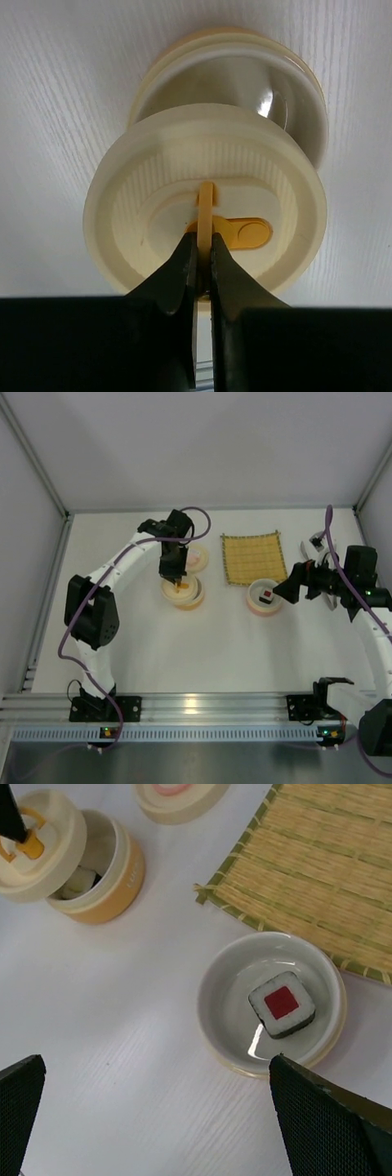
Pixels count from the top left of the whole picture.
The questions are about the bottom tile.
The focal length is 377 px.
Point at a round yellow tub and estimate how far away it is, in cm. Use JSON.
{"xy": [116, 873], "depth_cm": 37.6}
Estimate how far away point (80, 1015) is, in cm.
41.7
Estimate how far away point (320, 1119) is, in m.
0.102
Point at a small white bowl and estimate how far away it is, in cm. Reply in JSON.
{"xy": [226, 1036], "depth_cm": 32.3}
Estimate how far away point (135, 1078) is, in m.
0.374
